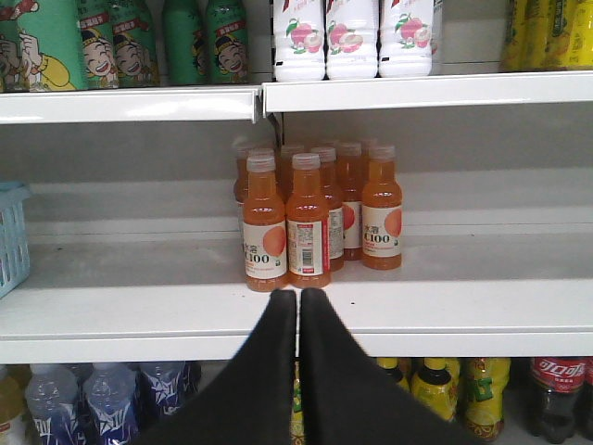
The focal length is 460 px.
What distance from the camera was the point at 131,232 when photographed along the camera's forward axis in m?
0.898

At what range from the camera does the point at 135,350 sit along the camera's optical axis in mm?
577

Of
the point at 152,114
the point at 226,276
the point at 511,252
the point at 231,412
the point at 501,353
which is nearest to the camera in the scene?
the point at 231,412

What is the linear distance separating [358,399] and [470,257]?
2.500 feet

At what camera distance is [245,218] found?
0.653m

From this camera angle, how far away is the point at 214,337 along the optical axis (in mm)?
574

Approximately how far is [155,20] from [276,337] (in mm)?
816

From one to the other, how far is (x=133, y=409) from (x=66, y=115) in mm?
468

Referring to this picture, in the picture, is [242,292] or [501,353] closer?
[501,353]

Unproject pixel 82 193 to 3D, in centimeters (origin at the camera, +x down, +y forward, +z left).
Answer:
(-3.2, 88.3, 40.3)

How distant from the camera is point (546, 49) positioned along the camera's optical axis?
2.105 ft

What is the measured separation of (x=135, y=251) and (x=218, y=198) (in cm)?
17.8

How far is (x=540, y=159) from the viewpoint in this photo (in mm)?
838

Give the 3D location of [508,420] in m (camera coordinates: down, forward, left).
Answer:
(0.365, 0.803, -0.371)

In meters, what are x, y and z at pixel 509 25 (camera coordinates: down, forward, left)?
(-0.301, 0.753, -0.351)

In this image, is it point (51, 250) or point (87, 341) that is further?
point (51, 250)

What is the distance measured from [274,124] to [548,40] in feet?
1.447

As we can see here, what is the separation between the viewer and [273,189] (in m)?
0.655

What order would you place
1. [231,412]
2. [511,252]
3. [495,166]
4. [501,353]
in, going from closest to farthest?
[231,412]
[501,353]
[511,252]
[495,166]

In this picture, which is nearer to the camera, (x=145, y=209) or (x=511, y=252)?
(x=511, y=252)

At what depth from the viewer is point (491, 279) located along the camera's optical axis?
692 mm

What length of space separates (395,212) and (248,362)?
651 millimetres

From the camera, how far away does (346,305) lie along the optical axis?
631mm
